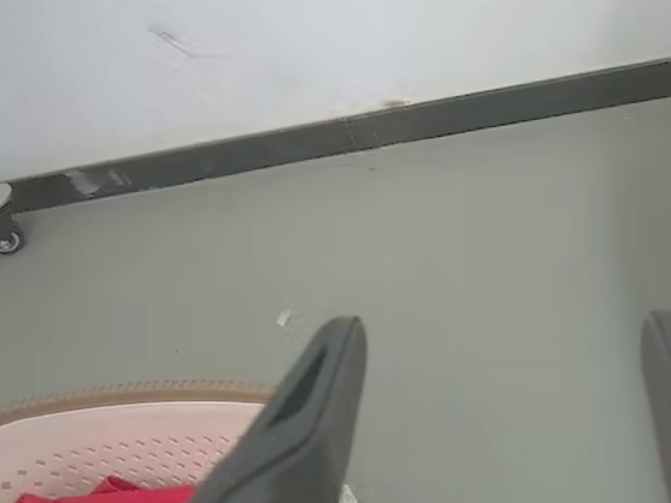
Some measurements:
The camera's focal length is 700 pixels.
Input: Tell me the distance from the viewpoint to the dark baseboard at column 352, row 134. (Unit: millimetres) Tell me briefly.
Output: It's about 775 millimetres away.
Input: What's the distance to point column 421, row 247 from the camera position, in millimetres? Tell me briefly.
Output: Looks like 658 millimetres.
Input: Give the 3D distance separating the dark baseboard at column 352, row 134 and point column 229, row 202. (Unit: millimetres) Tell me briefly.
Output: 155 millimetres or so.
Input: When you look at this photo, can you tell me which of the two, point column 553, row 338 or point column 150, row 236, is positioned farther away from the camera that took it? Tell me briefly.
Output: I think point column 150, row 236.
